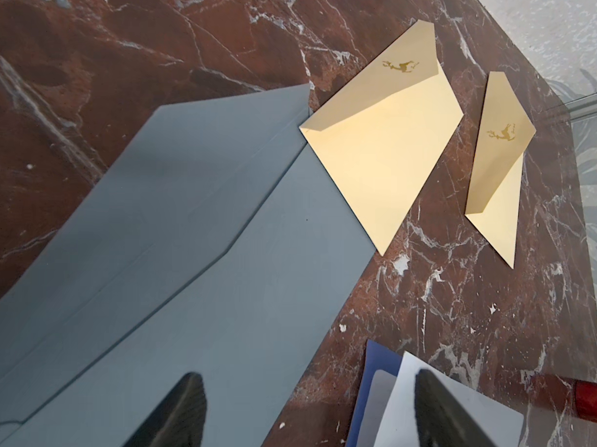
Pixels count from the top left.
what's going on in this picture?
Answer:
a gripper is over a polished marble surface with a big blue-grey folded paper item, two cream ones with gold designs, and a few white and blue pieces at the bottom.
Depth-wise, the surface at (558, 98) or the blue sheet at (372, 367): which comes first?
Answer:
The blue sheet at (372, 367).
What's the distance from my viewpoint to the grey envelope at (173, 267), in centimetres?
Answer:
About 16 centimeters.
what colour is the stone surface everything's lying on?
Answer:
reddish brown with pale veins
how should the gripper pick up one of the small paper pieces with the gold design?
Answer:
pinch it lightly by the raised folded flap so the paper doesn't crease or tear.
